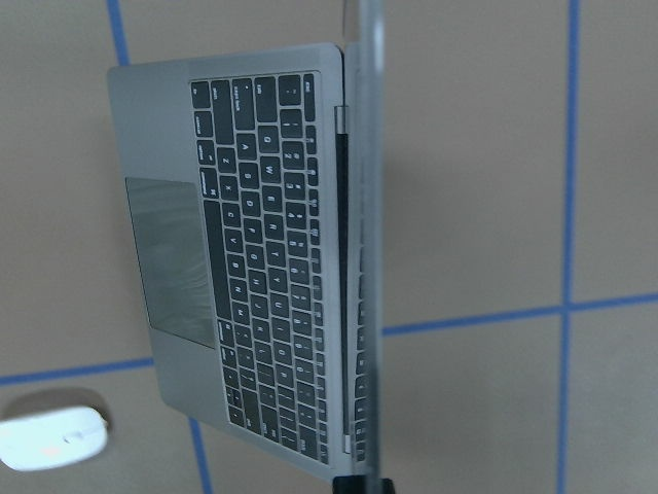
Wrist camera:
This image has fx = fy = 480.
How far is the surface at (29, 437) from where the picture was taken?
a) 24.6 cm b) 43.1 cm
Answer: b) 43.1 cm
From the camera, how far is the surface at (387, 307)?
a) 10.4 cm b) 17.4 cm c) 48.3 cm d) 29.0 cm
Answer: c) 48.3 cm
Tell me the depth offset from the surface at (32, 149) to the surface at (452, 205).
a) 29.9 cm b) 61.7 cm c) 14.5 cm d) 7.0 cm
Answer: d) 7.0 cm
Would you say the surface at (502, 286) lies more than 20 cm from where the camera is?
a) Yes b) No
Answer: a) Yes
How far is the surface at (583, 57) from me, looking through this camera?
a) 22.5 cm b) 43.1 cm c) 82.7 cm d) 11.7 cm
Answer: b) 43.1 cm
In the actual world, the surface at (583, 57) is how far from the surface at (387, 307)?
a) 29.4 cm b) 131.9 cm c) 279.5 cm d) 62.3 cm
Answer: a) 29.4 cm
